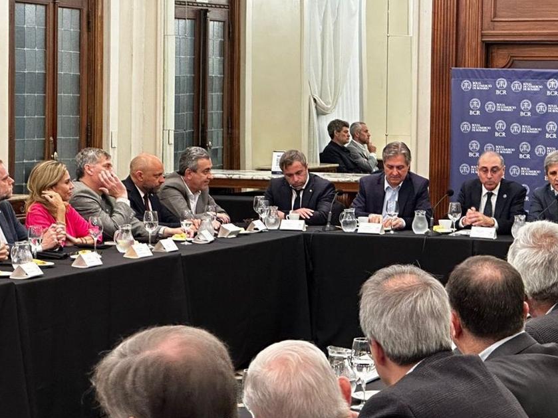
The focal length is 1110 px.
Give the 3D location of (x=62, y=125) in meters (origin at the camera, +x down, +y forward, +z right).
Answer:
(-0.65, 8.72, -1.69)

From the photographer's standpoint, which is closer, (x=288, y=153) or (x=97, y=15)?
(x=288, y=153)

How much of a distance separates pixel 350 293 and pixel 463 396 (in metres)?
4.48

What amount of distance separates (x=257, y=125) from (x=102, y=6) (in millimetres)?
2164

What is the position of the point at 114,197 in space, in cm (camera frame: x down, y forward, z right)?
(-7, 644, -95)

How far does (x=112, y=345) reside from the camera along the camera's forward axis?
17.0 feet

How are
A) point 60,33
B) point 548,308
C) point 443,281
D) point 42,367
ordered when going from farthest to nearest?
point 60,33 → point 443,281 → point 42,367 → point 548,308

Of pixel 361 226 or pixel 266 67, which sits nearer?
pixel 361 226

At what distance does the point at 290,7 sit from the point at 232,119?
1.24 m

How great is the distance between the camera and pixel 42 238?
5394mm

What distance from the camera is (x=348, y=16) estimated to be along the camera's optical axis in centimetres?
1100

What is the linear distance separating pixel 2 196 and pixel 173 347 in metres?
4.15

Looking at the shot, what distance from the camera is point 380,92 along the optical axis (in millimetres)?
10291

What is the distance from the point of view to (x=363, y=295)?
2441 millimetres

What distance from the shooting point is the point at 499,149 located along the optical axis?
8566 mm

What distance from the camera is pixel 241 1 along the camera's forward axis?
33.9 ft

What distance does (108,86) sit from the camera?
905 cm

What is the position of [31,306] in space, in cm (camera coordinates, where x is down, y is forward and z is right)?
(40, 463, -103)

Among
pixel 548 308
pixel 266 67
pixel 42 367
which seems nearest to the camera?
pixel 548 308

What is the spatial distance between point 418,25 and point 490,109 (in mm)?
1052

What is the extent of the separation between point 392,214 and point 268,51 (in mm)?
4055

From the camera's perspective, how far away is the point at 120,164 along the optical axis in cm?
917
